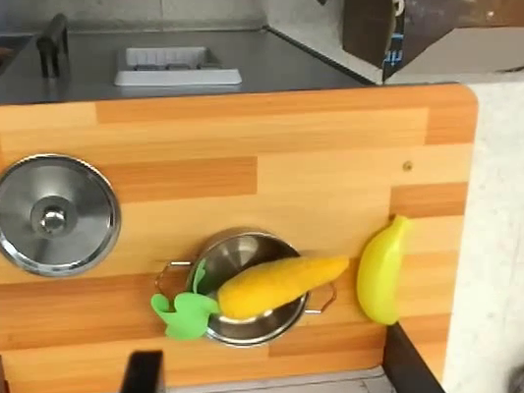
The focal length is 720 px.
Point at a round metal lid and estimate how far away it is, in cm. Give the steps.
Pixel: (51, 211)
Edges: (53, 154), (53, 275)
Size in the image = 275 - 154 = 121 px
Actual size ≈ 9.4 cm
Depth = focal length · actual size / size in the image = 720 · 9.4 / 121 = 55.9 cm
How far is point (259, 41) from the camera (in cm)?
88.3
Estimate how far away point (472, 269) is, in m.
1.238
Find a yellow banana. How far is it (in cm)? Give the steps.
Pixel: (383, 251)
Edges: (375, 320), (387, 227)
Size in the image = √((387 - 375)² + (320 - 227)²) = 94 px
Actual size ≈ 7.9 cm
Depth = focal length · actual size / size in the image = 720 · 7.9 / 94 = 60.5 cm
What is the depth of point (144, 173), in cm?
54.1
